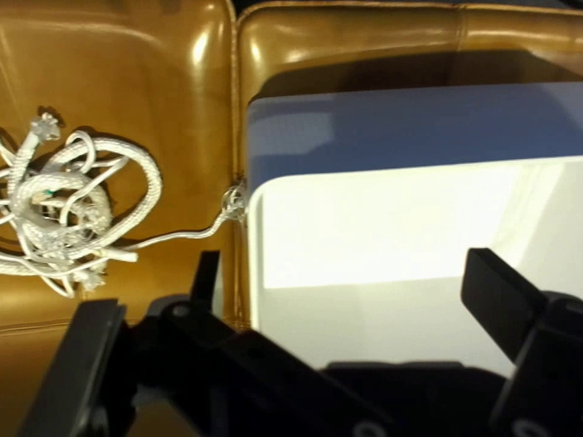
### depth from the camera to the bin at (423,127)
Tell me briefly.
Maybe 0.349m.

